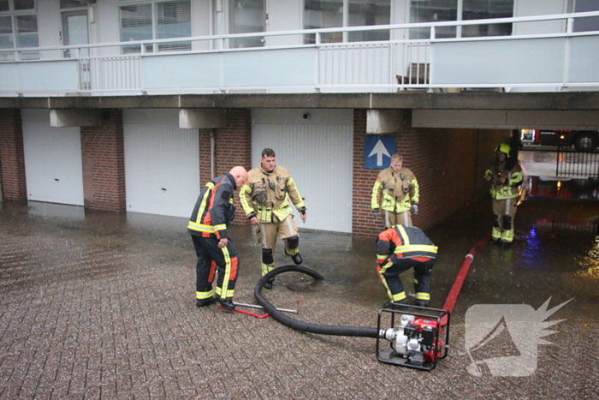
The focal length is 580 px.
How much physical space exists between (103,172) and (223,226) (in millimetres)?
8550

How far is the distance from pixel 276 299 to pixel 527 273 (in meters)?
3.86

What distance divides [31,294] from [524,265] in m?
7.15

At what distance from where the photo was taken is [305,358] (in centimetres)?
557

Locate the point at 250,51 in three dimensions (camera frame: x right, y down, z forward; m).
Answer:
(-0.89, -2.68, 10.48)

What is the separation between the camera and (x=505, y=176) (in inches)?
399

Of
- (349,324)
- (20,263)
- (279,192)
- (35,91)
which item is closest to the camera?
(349,324)

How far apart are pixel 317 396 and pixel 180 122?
25.4 feet

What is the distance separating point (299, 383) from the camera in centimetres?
506

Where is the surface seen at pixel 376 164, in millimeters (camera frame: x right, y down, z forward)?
(1437, -667, 10719)

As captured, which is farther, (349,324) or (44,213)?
(44,213)

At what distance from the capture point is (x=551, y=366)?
5328mm

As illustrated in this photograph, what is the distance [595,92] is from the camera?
7879 millimetres

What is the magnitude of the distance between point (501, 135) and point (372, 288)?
39.5 feet

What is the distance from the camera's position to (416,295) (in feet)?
21.2

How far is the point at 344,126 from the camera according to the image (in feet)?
36.6

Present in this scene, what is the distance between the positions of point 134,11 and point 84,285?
321 inches

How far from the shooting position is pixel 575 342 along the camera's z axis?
5891 millimetres

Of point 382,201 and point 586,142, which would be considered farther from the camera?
point 586,142

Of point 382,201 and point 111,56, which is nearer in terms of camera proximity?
point 382,201

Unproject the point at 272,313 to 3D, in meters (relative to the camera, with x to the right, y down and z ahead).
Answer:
(-0.30, 1.27, 6.47)

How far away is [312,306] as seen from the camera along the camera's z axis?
23.2 feet

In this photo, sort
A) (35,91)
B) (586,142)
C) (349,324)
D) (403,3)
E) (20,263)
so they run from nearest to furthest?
1. (349,324)
2. (20,263)
3. (403,3)
4. (35,91)
5. (586,142)
